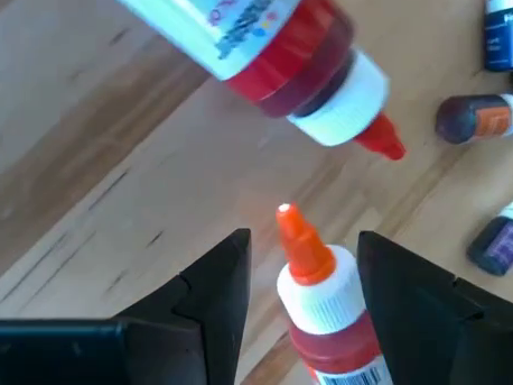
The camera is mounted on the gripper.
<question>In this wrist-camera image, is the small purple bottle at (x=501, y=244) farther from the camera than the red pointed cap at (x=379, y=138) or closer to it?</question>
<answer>farther</answer>
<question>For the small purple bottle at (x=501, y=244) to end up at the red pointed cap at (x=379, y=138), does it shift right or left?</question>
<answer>left</answer>
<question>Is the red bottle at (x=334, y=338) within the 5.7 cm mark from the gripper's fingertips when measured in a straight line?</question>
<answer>yes</answer>
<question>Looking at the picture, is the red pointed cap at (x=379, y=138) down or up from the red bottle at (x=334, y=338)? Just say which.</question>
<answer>up</answer>
